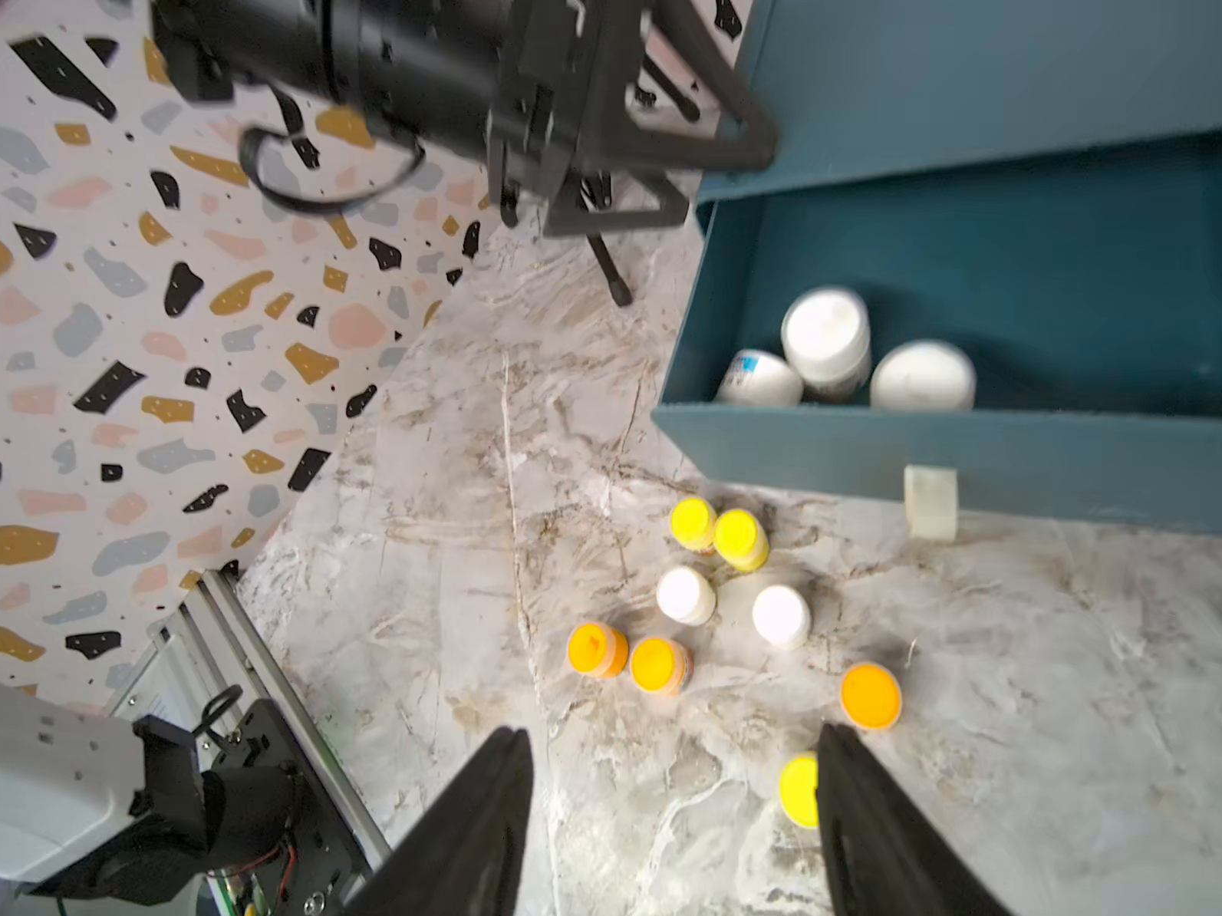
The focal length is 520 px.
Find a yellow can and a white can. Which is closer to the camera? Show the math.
Yellow can: pixel (742, 545), depth: about 34.4 cm
White can: pixel (825, 324), depth: about 20.4 cm
Depths: 20.4 < 34.4
Closer to the camera: white can
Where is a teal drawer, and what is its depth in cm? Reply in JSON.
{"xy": [1141, 285], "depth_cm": 19.6}
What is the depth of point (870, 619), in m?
0.330
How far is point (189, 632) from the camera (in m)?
0.571
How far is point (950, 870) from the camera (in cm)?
6.2
